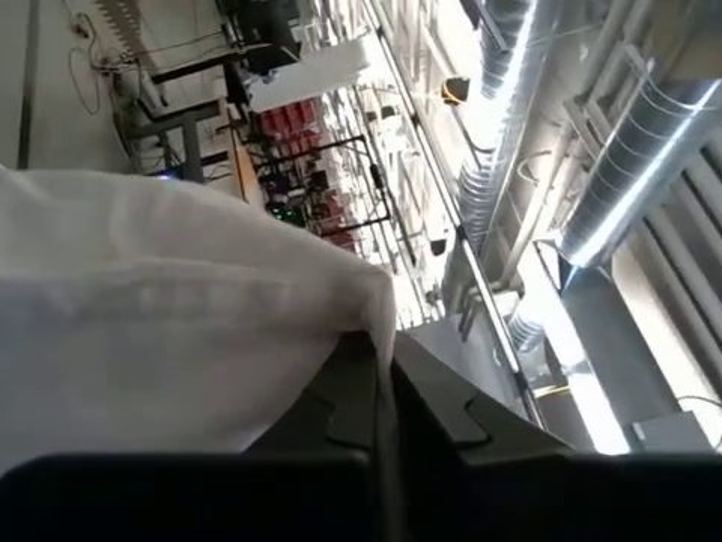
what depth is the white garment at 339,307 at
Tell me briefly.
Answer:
It's 0.3 feet away.
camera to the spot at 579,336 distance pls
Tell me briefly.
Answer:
The depth is 9.0 feet.
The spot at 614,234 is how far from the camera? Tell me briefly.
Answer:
8.0 feet or so.
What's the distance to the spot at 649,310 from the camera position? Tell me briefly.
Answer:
About 8.8 feet.
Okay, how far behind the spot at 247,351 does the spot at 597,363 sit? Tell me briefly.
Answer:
That's about 8.4 feet.
